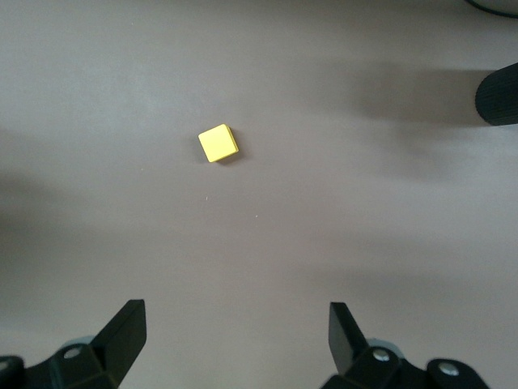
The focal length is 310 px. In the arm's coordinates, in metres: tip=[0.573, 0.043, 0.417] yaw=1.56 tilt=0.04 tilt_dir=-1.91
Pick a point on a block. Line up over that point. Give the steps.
Block: pixel (218, 143)
Spot straight below the gripper: (260, 204)
Gap right in the picture ≈ -0.067 m
Gap up in the picture ≈ 0.108 m
Picture right, in the arm's axes = (cos(yaw), sin(yaw)) = (cos(1.56), sin(1.56)) = (0.011, 1.000)
Picture up, in the arm's axes = (-sin(yaw), cos(yaw)) = (-1.000, 0.011)
Move = gap right × picture right + gap up × picture up = -0.067 × (0.011, 1.000) + 0.108 × (-1.000, 0.011) = (-0.109, -0.066) m
New position = tip + move = (0.573, 0.043) + (-0.109, -0.066) = (0.464, -0.023) m
Distance to move = √((-0.109)² + (-0.066)²) = 0.127 m
Lined up to begin with (within 0.02 m)? 0.127 ≥ 0.02, so no
